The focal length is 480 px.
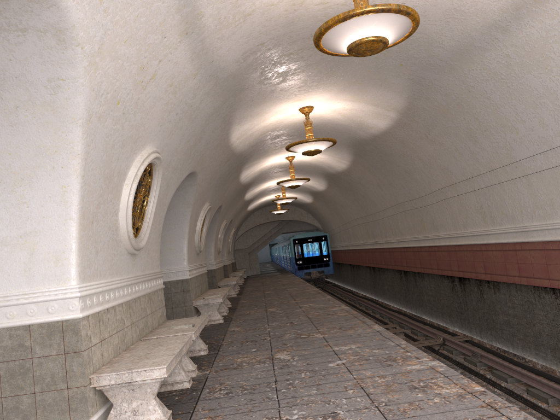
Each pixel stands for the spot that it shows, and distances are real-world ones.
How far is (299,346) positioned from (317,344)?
237 mm

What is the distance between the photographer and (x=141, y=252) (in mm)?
6005

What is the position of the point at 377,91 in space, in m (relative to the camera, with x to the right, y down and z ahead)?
(1.68, -2.04, 8.37)

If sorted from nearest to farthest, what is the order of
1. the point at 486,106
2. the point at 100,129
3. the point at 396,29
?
the point at 100,129 < the point at 396,29 < the point at 486,106

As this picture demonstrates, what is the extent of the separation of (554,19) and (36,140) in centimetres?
495

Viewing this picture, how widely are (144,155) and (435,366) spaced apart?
368 cm

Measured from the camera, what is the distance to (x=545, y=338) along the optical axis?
7490mm

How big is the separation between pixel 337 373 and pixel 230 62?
376cm

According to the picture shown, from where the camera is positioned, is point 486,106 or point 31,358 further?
point 486,106

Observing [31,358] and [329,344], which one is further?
[329,344]

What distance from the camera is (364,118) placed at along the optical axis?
32.7 feet

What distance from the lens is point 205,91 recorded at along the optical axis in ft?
20.0

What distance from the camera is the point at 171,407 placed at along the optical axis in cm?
445

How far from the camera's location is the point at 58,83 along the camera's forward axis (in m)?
3.34

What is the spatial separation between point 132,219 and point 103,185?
105cm

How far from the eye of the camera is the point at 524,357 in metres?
8.06

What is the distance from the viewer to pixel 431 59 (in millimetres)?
6716

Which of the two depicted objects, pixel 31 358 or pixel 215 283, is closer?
pixel 31 358

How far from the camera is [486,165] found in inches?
315

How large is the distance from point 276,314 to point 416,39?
6.05 meters

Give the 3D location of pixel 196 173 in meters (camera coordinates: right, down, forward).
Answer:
(-1.50, -0.66, 8.65)

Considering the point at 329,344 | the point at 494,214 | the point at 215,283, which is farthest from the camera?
the point at 215,283

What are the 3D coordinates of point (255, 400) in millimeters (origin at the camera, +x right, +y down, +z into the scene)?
(-219, 1710, 4363)
